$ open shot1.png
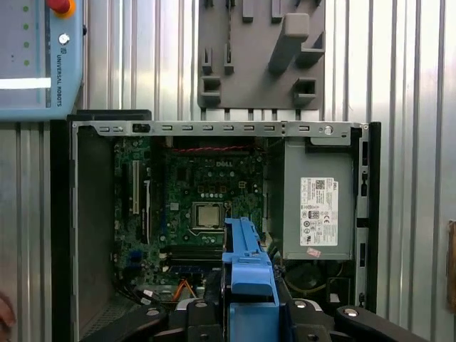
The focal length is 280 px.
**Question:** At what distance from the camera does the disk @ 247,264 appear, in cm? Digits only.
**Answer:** 14.0

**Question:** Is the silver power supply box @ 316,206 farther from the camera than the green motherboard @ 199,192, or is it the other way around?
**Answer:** green motherboard

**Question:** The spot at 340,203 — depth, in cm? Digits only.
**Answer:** 31.8

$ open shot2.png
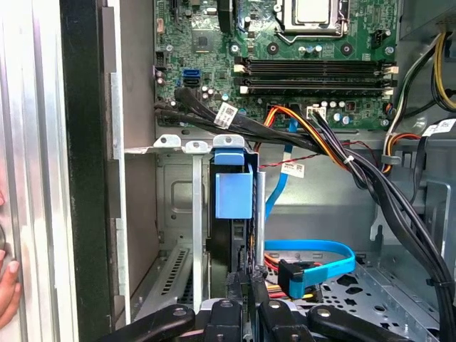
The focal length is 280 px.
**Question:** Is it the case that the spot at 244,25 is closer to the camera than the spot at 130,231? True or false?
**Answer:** False.

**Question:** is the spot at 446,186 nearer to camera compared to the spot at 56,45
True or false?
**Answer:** True.

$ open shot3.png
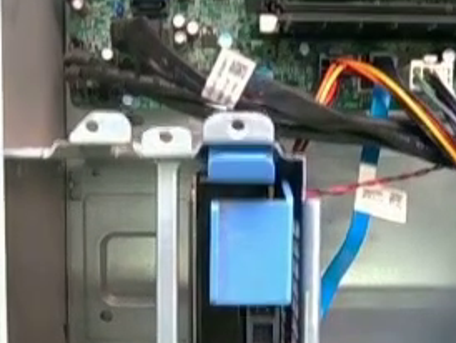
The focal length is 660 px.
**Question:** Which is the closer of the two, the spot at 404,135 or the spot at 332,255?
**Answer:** spot at 404,135

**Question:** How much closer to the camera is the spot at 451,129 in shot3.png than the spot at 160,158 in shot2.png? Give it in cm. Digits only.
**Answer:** 5.6

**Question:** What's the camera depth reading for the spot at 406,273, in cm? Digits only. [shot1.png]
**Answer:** 47.7

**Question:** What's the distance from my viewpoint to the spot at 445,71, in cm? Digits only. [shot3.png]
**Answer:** 27.8

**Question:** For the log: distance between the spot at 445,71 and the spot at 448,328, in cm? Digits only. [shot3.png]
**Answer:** 13.0

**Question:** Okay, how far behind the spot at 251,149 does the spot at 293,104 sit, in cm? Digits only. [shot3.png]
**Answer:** 7.2

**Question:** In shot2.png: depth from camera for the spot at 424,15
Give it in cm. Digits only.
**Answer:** 25.6

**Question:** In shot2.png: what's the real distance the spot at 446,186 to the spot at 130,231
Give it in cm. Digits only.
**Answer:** 25.0

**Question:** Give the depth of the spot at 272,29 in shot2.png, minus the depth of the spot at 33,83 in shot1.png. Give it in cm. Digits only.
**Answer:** -16.2

